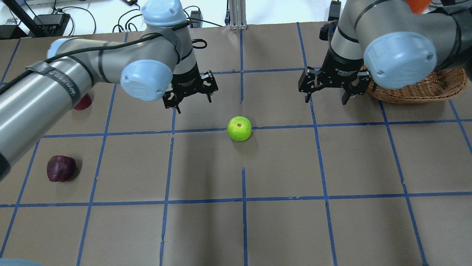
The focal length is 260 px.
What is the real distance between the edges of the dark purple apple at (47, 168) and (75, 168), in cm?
7.6
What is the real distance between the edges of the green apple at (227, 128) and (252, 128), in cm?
7.9
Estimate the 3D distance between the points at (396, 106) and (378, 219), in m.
0.392
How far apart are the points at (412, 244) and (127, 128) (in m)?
0.953
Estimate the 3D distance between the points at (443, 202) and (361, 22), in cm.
66.9
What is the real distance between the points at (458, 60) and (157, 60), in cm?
44.0
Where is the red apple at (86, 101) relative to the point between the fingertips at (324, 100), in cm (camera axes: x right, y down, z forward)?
-77.7, -3.2, 29.8
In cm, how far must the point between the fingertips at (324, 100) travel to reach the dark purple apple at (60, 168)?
80.1
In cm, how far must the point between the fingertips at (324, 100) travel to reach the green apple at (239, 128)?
28.0
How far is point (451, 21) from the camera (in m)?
0.332
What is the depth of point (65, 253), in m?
0.746
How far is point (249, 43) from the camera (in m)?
1.039
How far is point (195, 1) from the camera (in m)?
1.273
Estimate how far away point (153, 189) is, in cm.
81.2
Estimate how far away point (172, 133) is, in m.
0.892
